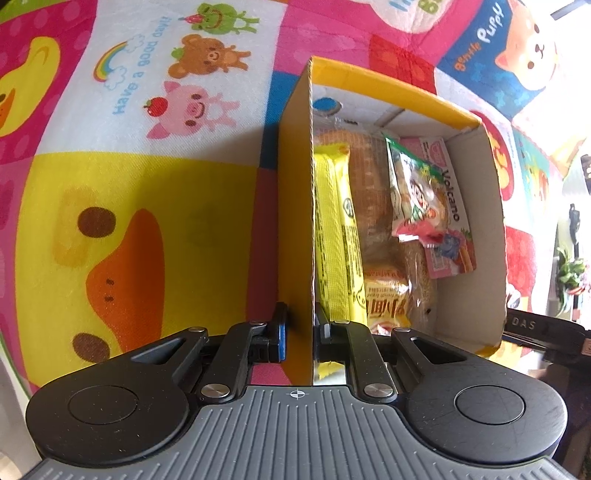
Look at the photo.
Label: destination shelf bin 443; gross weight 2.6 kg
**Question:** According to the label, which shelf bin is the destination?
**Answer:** The destination is shelf bin 443.

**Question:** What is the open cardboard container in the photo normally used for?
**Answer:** Holding and storing items

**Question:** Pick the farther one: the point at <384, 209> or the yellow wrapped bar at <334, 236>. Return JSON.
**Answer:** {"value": "point at <384, 209>"}

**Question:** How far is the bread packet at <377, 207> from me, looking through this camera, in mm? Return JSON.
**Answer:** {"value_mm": 180}

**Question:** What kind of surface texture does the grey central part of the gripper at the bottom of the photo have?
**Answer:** Parallel raised ridges

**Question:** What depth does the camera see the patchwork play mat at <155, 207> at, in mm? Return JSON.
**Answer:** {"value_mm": 170}

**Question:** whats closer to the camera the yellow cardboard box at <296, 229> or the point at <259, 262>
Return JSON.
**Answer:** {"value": "yellow cardboard box at <296, 229>"}

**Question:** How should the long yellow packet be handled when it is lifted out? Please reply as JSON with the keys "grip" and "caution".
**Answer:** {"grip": "light pinch across its narrow sides", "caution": "avoid squeezing hard, as the contents may be crushed"}

